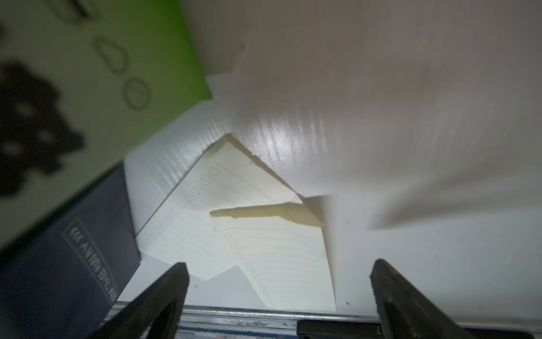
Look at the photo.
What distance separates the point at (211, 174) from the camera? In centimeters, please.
9.8 centimeters
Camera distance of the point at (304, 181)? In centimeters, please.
9.3 centimeters
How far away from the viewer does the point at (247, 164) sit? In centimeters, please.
9.1 centimeters
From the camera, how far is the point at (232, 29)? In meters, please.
0.061 meters
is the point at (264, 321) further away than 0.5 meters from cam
nope
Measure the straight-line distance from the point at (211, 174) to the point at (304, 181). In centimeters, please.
4.8 centimeters
